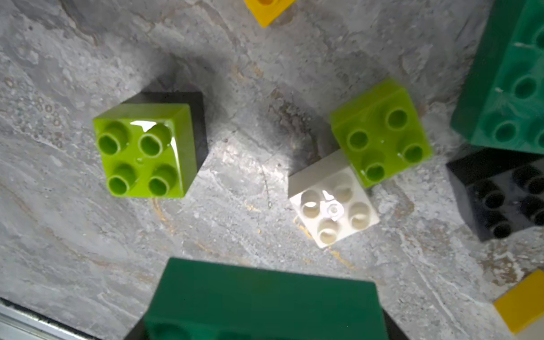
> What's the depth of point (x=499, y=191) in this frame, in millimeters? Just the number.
130
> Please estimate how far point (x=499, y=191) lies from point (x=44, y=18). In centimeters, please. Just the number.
21.1
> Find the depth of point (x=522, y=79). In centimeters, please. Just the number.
10.8
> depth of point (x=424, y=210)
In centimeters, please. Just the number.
16.1
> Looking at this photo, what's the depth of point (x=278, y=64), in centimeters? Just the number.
13.3
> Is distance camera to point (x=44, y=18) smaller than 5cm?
No.
